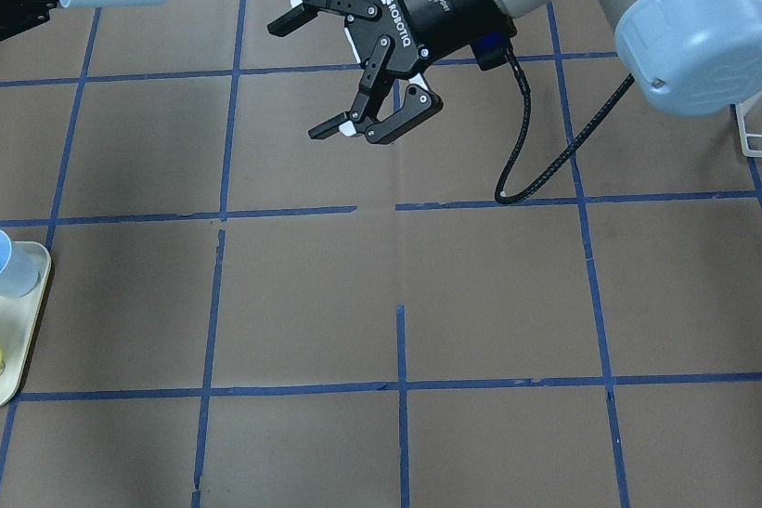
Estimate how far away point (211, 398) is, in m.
0.79
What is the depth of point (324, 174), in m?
0.91
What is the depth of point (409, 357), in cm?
79.9
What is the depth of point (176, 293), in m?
0.85
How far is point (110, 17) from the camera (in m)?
1.05
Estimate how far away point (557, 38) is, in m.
0.99
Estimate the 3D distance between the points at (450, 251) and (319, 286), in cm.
17.8
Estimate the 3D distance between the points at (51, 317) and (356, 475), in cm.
44.5
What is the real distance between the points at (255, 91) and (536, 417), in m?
0.61
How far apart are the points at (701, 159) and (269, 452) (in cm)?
68.5
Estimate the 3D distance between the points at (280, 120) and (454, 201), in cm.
28.4
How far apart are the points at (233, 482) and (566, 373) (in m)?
0.41
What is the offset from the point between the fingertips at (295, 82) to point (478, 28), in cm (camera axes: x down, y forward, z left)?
-2.1, -7.5, -13.6
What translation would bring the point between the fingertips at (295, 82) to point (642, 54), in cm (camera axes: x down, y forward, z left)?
2.2, -17.7, -20.9
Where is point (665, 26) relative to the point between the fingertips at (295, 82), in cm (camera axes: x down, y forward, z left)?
1.2, -19.1, -21.5
